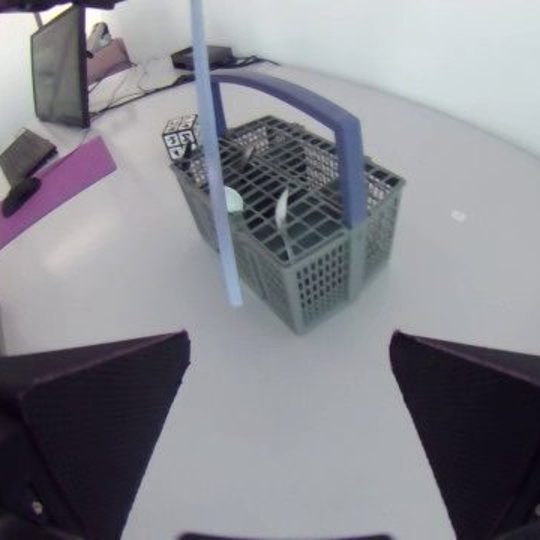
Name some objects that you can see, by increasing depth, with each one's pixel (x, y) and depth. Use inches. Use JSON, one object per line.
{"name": "gray cutlery basket", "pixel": [317, 222], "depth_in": 11.2}
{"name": "black and white cube", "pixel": [180, 134], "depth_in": 22.0}
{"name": "black computer mouse", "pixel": [18, 195], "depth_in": 22.8}
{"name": "black monitor", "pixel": [59, 50], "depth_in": 28.7}

